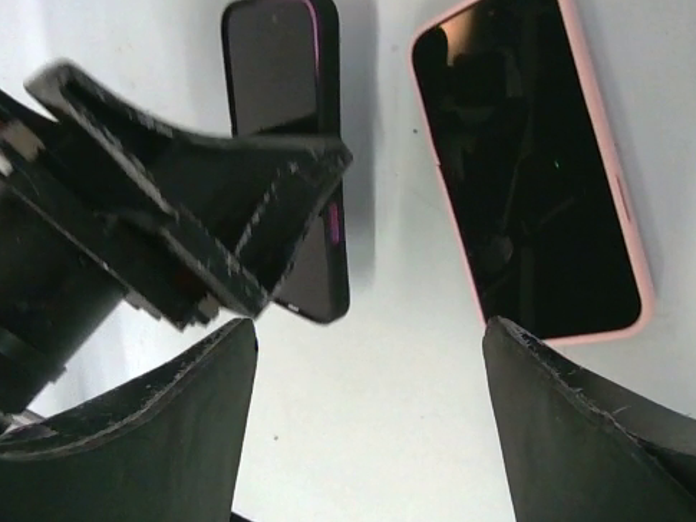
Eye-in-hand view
<question>Along the viewing direction, how far away is point x=276, y=48 (centimeters)? Digits only.</question>
<answer>26.0</answer>
<question>Give me the difference in range between point x=560, y=58 and point x=73, y=237, the first being farther. Answer in centimeters. Digits only.</question>
<answer>3.7</answer>
<question>Depth reading at point x=630, y=7 (centimeters)? Digits only.</question>
<answer>20.9</answer>
<question>Point x=373, y=403 is how far from the camera (centimeters)? Digits only.</question>
<answer>33.0</answer>
<question>Distance of point x=86, y=167 from the lens (centimeters)? Digits only.</question>
<answer>17.4</answer>
